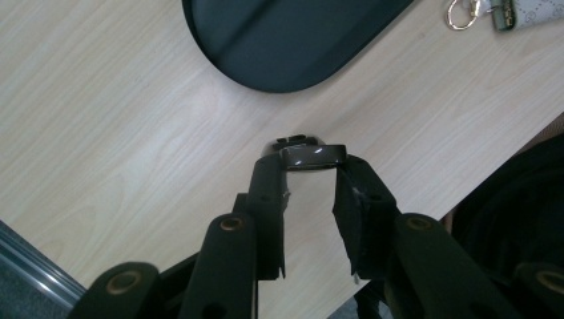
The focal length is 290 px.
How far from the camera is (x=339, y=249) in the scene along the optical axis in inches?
11.57

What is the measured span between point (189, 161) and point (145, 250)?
0.102 meters

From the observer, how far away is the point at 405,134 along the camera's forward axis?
0.277 metres

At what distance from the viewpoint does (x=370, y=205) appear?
0.248 feet

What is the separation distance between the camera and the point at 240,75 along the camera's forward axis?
0.855 feet

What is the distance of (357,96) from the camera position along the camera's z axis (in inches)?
10.59

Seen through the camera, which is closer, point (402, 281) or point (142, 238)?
point (402, 281)

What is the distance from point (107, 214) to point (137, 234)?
0.114 ft

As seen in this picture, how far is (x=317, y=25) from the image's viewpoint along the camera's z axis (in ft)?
0.841

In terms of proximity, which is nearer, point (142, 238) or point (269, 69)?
point (269, 69)

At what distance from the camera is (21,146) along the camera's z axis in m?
0.264

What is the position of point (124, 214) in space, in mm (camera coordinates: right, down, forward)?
(-153, 53, 279)

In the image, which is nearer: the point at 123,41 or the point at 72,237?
the point at 123,41

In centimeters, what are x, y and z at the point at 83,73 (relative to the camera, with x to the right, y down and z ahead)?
(-17.8, -7.7, 25.6)

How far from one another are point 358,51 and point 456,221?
0.849ft

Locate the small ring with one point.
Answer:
[313,158]

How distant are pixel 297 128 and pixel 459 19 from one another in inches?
6.99

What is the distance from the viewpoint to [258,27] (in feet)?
0.834
